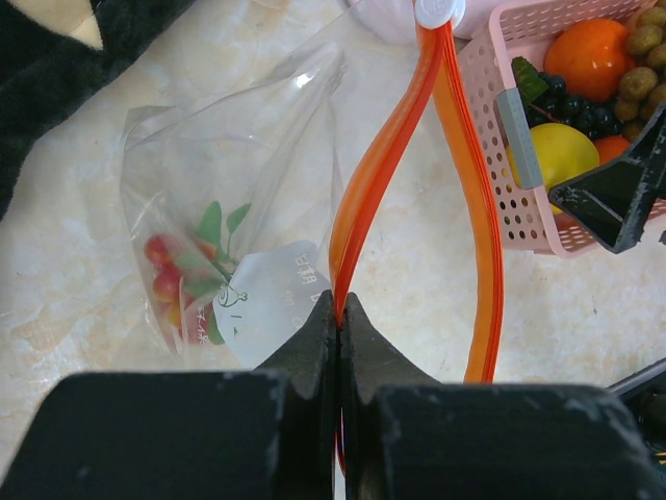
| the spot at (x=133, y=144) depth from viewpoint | 12.4 inches. |
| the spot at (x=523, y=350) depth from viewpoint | 16.3 inches. |
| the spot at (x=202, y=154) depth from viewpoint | 13.0 inches. |
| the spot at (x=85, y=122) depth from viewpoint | 12.1 inches. |
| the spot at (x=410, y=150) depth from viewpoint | 15.0 inches. |
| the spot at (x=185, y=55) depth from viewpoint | 12.9 inches. |
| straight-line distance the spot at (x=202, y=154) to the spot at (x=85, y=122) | 3.4 inches. |
